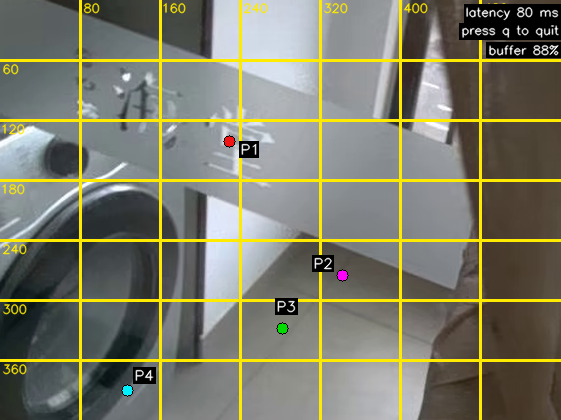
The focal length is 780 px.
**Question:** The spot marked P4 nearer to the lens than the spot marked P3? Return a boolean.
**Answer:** true

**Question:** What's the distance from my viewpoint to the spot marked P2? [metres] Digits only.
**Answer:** 2.12

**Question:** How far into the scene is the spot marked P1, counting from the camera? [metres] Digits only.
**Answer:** 0.38

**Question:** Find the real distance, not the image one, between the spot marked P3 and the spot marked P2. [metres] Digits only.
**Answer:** 0.25

